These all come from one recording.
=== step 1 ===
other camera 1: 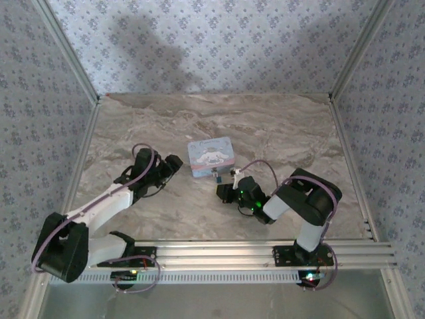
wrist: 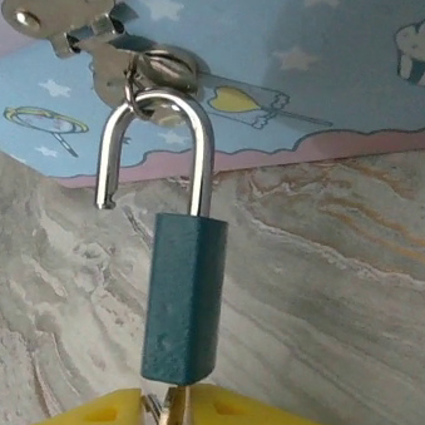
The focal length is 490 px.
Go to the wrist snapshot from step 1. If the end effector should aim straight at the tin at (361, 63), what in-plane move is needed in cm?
The gripper is lined up with the tin at (361, 63) once it moves 3.1 cm right and 6.2 cm up.
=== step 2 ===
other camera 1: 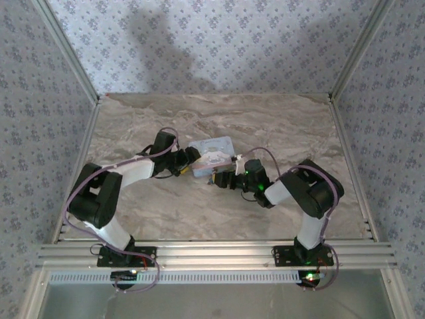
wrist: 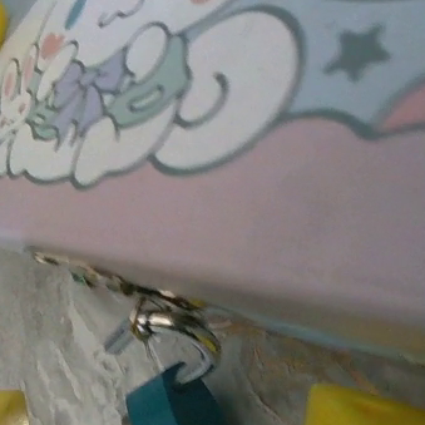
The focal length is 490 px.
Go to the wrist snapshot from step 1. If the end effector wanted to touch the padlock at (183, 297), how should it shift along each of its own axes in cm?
Getting the fingertips onto the padlock at (183, 297) requires moving 0.2 cm right, 3.0 cm up and 0.6 cm back.
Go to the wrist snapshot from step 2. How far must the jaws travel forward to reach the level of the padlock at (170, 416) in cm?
The padlock at (170, 416) lies ahead of the gripper tips, along the gripper axis, by 1.0 cm.
